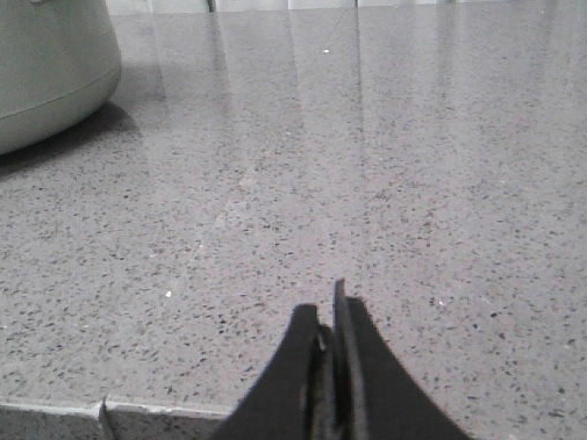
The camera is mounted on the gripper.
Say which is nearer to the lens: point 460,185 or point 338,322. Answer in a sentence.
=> Point 338,322 sits closer.
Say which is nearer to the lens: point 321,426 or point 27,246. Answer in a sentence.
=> Point 321,426 sits closer.
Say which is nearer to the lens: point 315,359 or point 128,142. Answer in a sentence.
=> Point 315,359 sits closer.
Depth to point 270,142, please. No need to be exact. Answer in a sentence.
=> The depth is 38 cm.
